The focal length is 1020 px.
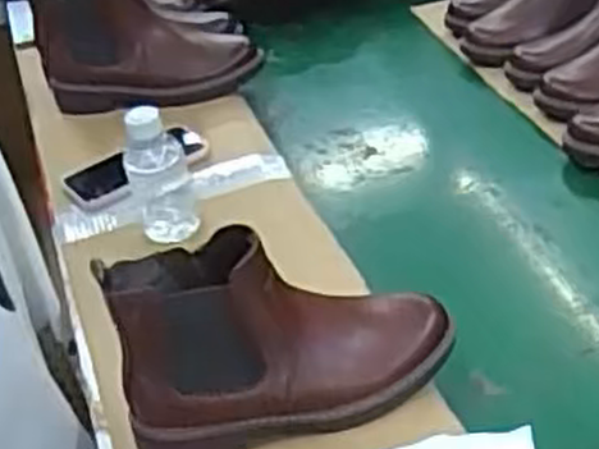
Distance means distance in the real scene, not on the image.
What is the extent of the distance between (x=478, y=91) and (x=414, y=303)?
0.505 meters

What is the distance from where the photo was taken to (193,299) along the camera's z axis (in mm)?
706

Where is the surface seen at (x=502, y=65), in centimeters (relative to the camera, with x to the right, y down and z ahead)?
(25.0, -19.6, 124.4)

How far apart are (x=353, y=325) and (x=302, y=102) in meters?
0.570

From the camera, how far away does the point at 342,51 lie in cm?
135.5

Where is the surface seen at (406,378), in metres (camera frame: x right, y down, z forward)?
(0.080, 0.115, 0.759)

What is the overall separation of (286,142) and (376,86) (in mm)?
146

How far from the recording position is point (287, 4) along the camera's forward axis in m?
1.445

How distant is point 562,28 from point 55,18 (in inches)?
23.97

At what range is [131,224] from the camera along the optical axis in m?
1.016

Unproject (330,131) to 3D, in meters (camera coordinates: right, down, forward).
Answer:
(0.038, -0.113, 1.227)

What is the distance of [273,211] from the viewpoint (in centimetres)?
105.8

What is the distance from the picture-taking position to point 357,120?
1.231 metres

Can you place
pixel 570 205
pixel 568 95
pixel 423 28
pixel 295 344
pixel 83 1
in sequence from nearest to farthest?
1. pixel 295 344
2. pixel 570 205
3. pixel 568 95
4. pixel 83 1
5. pixel 423 28

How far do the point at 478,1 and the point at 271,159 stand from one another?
395mm

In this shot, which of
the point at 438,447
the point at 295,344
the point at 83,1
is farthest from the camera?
the point at 83,1

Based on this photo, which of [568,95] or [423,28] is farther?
[423,28]

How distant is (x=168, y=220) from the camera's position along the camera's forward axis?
1.011 metres

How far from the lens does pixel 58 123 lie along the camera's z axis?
4.131ft

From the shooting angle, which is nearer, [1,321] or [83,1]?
[1,321]

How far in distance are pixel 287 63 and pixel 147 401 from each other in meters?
0.712

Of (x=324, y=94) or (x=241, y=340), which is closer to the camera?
(x=241, y=340)

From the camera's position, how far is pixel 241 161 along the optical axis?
1.123 metres
